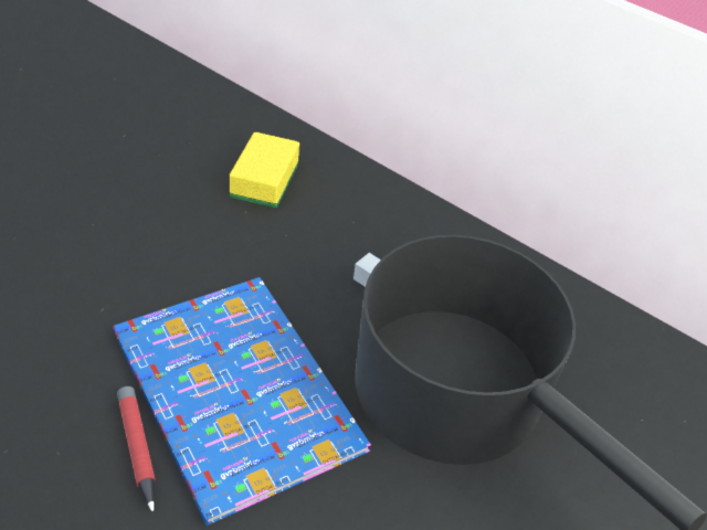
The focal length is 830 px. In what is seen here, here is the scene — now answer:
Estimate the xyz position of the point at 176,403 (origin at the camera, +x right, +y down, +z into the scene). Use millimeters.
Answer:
(-169, 132, 791)

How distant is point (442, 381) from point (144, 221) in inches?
15.82

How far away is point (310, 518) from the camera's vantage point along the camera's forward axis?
733mm

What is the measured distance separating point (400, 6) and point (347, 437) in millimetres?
673

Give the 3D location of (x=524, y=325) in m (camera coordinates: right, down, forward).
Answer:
(0.180, 0.063, 0.871)

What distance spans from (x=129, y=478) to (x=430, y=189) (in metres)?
0.75

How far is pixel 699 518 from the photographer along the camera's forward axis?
60.8cm

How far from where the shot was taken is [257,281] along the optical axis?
0.92 meters

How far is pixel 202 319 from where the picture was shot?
34.17 inches

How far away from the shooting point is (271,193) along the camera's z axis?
3.296 ft

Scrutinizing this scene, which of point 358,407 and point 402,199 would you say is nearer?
point 358,407

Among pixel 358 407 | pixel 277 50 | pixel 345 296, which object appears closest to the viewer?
pixel 358 407

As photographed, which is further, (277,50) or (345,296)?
(277,50)

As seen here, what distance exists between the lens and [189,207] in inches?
39.63

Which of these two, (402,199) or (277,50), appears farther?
(277,50)

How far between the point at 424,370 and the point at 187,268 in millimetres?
291

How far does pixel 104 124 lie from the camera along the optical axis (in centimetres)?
110.6

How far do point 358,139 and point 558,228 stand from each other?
0.37 metres

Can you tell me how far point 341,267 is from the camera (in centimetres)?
95.8

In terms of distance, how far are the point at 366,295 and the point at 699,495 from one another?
37.2 cm

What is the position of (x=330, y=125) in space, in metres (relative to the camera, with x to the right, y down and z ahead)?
(-0.038, -0.238, 1.409)

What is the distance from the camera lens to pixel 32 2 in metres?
1.31

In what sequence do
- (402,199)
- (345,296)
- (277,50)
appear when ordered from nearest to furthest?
(345,296) → (402,199) → (277,50)
